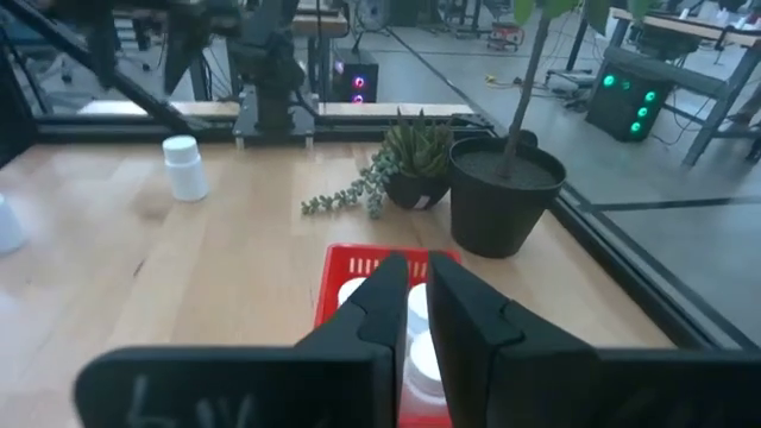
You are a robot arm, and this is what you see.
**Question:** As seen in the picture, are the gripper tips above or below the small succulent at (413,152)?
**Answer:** below

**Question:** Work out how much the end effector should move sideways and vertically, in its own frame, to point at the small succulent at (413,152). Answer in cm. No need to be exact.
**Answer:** right by 3cm, down by 3cm

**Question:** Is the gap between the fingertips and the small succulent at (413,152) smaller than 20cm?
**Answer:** no

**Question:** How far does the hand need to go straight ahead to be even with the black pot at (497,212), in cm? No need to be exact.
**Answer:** about 26cm

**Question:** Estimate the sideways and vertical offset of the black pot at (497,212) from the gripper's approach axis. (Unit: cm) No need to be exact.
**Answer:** right by 10cm, down by 8cm

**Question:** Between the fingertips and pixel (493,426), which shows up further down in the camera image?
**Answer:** pixel (493,426)

